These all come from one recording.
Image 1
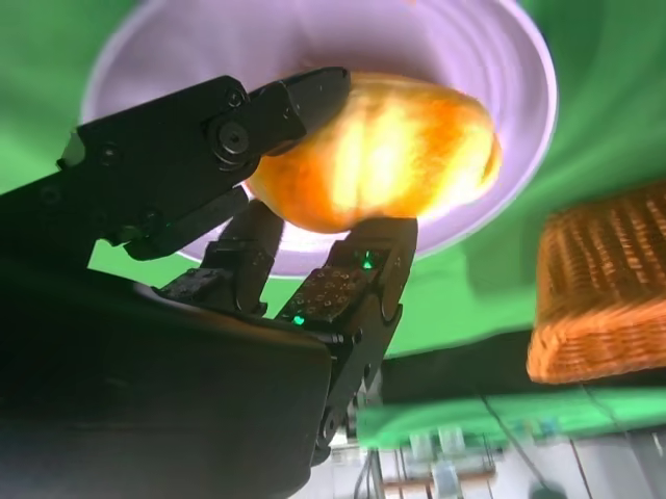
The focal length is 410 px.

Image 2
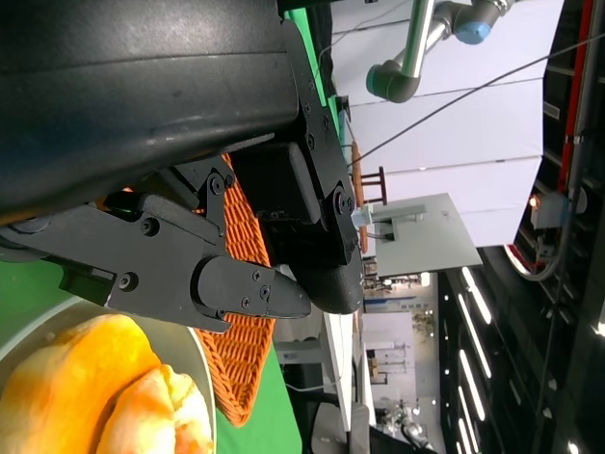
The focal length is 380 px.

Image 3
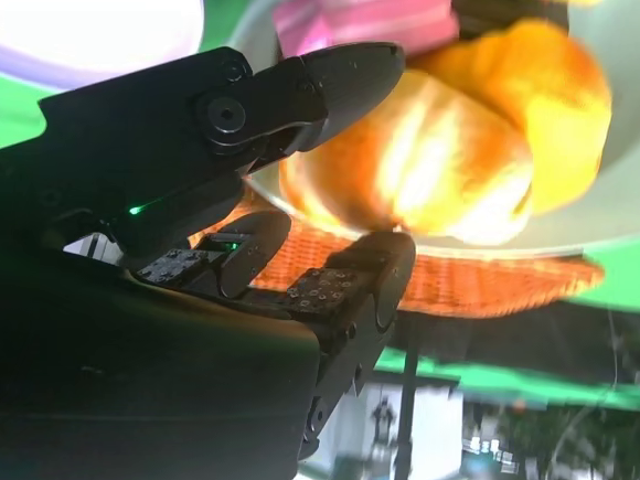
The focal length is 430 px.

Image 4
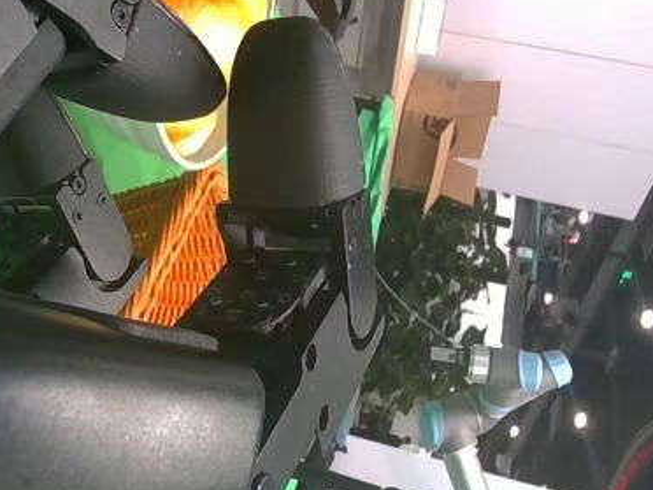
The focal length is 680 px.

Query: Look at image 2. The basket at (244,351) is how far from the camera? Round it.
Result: roughly 42 cm
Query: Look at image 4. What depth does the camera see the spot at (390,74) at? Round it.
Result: roughly 221 cm
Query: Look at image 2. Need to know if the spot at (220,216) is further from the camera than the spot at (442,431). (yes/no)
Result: no
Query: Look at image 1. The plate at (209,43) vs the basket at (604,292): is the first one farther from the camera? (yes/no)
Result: no
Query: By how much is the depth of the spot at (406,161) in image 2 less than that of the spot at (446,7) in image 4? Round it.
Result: 34 cm
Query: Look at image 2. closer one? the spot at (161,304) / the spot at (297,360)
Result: the spot at (161,304)
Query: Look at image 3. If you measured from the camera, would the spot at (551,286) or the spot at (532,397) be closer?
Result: the spot at (551,286)
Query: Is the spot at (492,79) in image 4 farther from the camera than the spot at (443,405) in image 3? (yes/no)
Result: yes
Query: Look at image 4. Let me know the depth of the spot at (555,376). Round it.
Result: roughly 133 cm
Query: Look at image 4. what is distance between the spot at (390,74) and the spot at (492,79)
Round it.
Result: roughly 46 cm
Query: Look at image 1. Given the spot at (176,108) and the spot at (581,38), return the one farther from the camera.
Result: the spot at (581,38)
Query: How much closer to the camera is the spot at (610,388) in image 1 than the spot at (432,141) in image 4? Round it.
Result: 165 cm
